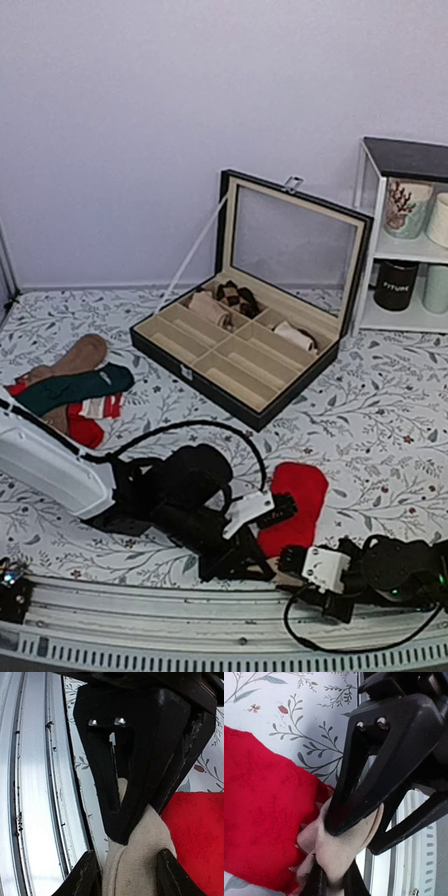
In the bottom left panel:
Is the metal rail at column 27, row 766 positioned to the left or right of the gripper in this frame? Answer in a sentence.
To reach the metal rail at column 27, row 766, the hand has to go left.
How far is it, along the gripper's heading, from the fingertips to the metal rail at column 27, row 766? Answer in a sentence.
Along the tool axis, the metal rail at column 27, row 766 sits beyond the tool tip by 0.055 m.
